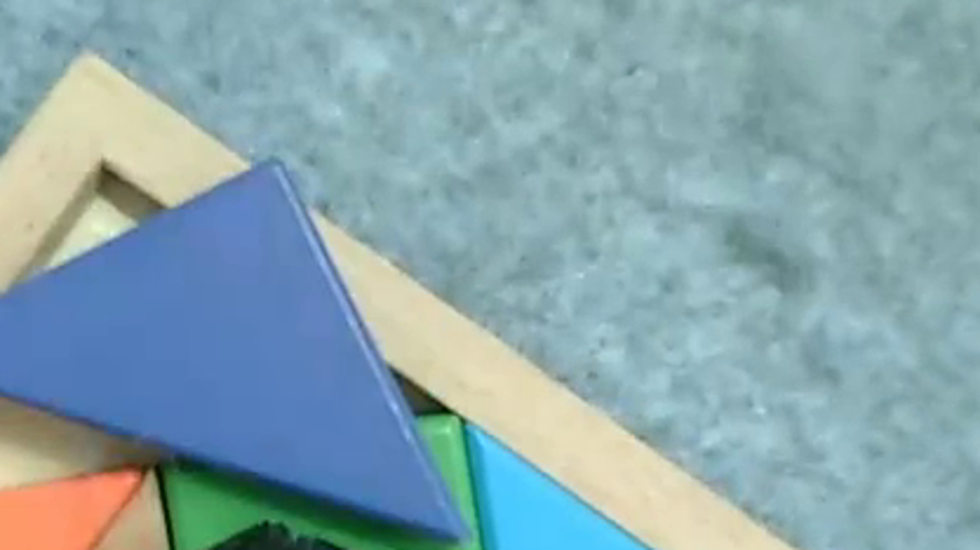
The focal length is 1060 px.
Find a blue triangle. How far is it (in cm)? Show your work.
Location: (205, 337)
Opposite edges: (177, 453), (271, 162)
Apparent size = √((271 − 177)² + (453 − 162)²) = 306 px
Physical size ≈ 3.3 cm
Depth = focal length × physical size ÷ apparent size = 1060 × 3.3 ÷ 306 = 11.4 cm
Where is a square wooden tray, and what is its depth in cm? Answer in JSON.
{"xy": [102, 158], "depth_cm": 12.2}
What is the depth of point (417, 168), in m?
0.132
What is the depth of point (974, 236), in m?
0.134
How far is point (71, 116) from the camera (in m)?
0.122
